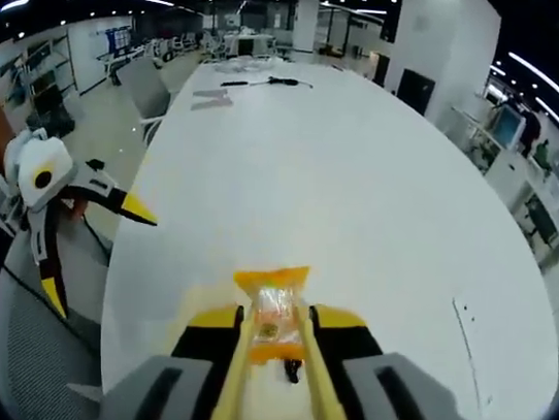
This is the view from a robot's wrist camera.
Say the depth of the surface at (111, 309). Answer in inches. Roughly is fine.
The range from the camera to the surface at (111, 309) is 9 in.
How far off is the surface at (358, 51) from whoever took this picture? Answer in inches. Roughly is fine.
The surface at (358, 51) lies at roughly 180 in from the camera.
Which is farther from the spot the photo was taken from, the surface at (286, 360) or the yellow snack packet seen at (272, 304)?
Of the surface at (286, 360) and the yellow snack packet seen at (272, 304), the more remote from the camera is the surface at (286, 360).
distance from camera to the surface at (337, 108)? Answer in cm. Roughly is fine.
The distance from the camera to the surface at (337, 108) is 73 cm.
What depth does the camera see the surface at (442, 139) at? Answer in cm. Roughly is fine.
The surface at (442, 139) is at a depth of 74 cm.
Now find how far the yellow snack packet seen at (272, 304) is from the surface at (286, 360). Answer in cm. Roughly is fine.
The Euclidean distance from the surface at (286, 360) to the yellow snack packet seen at (272, 304) measures 15 cm.
